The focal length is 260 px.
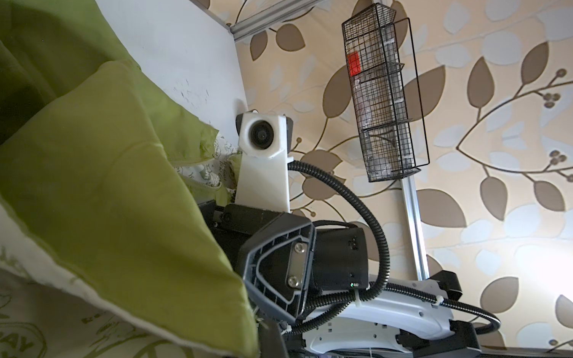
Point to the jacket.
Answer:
(112,184)

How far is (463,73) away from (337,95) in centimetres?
30.2

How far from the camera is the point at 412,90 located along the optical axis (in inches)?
28.85

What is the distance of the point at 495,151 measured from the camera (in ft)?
2.329

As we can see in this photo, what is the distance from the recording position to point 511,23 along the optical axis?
67.4 centimetres

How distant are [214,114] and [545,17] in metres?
0.769

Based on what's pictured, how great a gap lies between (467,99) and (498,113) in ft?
0.242

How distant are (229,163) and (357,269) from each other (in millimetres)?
414

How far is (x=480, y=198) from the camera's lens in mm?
730

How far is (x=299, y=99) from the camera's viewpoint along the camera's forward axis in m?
0.825

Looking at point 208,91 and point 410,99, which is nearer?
point 208,91

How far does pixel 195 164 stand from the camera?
41.9 centimetres

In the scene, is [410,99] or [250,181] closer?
[250,181]

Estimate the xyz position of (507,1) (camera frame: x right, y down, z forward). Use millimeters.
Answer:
(500, -380, 672)

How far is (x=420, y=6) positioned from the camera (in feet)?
2.340

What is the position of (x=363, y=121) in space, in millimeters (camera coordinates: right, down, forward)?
(176, -125, 636)

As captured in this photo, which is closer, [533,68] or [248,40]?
[533,68]

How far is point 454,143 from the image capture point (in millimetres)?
729
